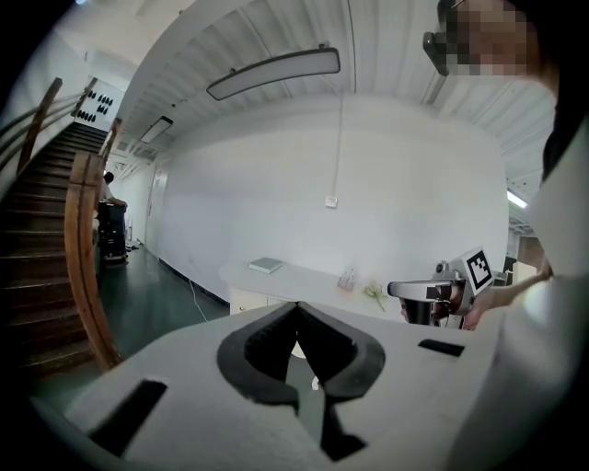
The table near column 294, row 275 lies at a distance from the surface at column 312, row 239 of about 35.3 cm.
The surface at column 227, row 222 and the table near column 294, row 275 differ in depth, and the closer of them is the table near column 294, row 275.
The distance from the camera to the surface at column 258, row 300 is 72.7 cm.
